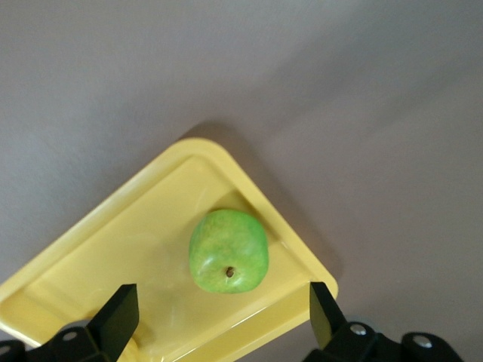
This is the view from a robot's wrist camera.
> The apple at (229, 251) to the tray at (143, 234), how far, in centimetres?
About 10.9 centimetres.
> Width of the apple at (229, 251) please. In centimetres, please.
7.6 centimetres or so.
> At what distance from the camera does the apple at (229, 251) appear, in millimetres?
The camera is 269 millimetres from the apple at (229, 251).
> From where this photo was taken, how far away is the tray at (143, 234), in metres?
It's roughly 0.320 metres from the lens.
